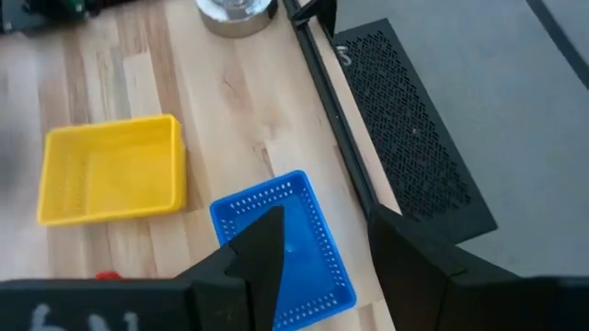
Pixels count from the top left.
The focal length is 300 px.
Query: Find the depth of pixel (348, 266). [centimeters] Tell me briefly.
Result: Along the camera's viewing axis, pixel (348, 266) is 36.6 cm out.
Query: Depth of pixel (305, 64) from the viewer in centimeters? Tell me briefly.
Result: Along the camera's viewing axis, pixel (305, 64) is 45.3 cm out.
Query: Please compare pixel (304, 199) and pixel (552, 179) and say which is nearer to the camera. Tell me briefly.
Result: The nearer to the camera, of pixel (304, 199) and pixel (552, 179), is pixel (304, 199).
